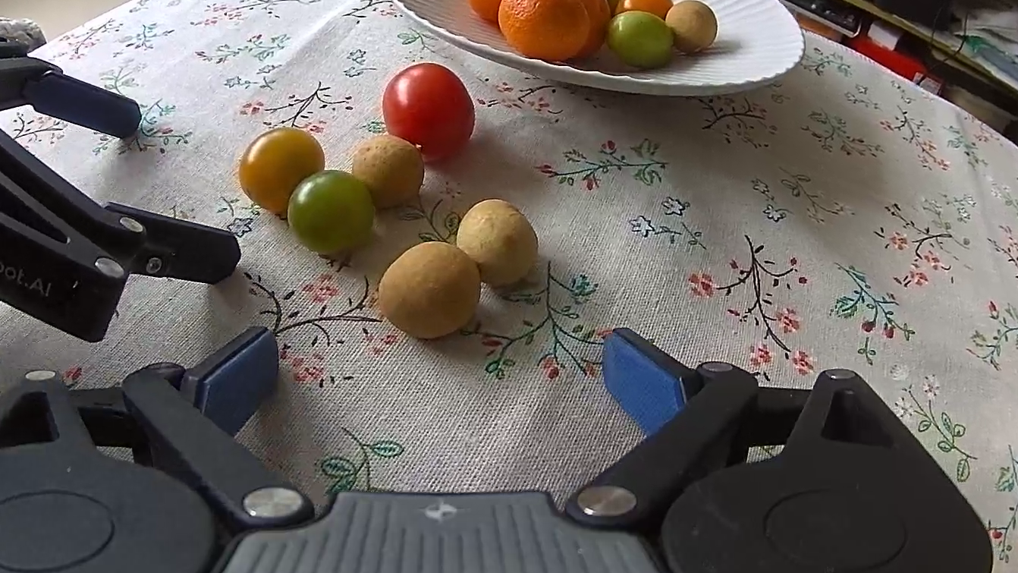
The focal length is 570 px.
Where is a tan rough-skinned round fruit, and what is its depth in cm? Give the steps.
Pixel: (432, 288)
Endpoints: (396, 326), (467, 255)
Size in the image = √((467 - 396)² + (326 - 255)²) = 100 px
Actual size ≈ 2.7 cm
Distance from the camera = focal length · actual size / size in the image = 570 · 2.7 / 100 = 15.4 cm
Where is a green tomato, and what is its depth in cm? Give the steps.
Pixel: (331, 212)
Endpoints: (289, 223), (372, 199)
Size in the image = √((372 - 289)² + (223 - 199)²) = 86 px
Actual size ≈ 2.6 cm
Distance from the camera = focal length · actual size / size in the image = 570 · 2.6 / 86 = 17.2 cm
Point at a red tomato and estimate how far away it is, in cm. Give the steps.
Pixel: (428, 106)
Endpoints: (391, 80), (468, 138)
Size in the image = √((468 - 391)² + (138 - 80)²) = 96 px
Actual size ≈ 3.5 cm
Distance from the camera = focal length · actual size / size in the image = 570 · 3.5 / 96 = 20.8 cm
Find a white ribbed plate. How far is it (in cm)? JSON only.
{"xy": [761, 45], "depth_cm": 22.7}
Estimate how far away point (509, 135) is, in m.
0.22
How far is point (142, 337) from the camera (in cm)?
15.2
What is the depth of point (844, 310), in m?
0.16
